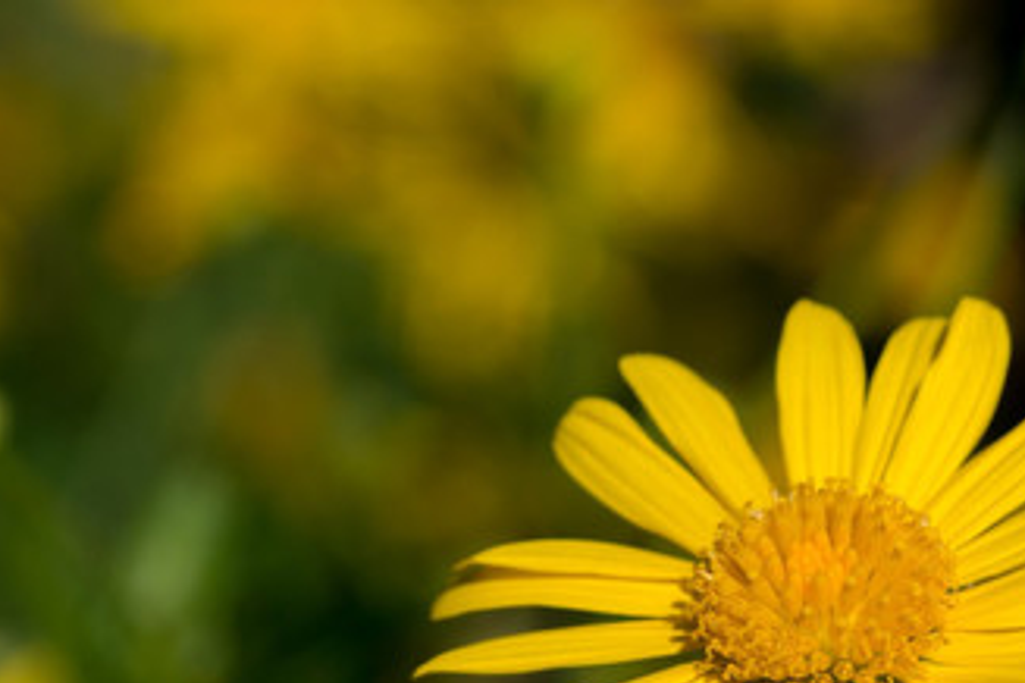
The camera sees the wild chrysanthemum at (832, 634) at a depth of 17.0 cm.
